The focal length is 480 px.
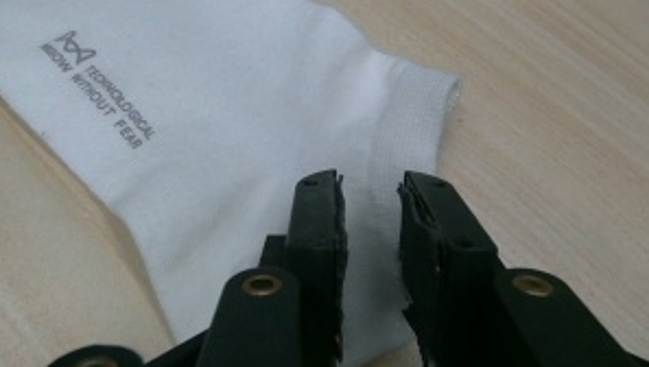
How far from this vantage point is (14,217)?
0.114 m

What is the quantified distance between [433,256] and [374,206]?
0.026 meters

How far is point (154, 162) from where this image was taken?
4.02 inches

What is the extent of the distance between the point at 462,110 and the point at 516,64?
1.02 inches

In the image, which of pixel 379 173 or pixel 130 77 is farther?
pixel 130 77

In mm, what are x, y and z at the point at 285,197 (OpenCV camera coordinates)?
(-8, 3, 101)

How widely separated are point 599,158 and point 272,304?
0.364ft

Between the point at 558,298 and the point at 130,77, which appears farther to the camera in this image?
the point at 130,77

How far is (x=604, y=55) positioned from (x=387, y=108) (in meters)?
0.085

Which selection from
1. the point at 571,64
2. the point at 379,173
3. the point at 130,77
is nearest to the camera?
the point at 379,173

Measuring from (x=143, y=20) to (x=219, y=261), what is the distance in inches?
3.14

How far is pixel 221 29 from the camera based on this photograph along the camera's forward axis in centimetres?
13.6

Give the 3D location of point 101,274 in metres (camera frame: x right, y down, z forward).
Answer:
(-0.051, 0.021, 0.110)

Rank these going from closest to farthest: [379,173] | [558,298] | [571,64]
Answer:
[558,298] → [379,173] → [571,64]

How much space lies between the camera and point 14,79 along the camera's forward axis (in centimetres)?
12.6

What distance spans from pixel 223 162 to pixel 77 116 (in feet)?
0.159

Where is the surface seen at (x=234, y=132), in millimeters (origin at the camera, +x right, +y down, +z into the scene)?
(-20, -12, 108)

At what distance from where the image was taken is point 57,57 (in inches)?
5.06

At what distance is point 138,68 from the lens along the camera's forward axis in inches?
4.78

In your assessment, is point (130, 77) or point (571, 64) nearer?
point (130, 77)

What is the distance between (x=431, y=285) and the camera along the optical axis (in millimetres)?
75

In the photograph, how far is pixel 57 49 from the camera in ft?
0.424

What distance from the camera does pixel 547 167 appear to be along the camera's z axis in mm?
129
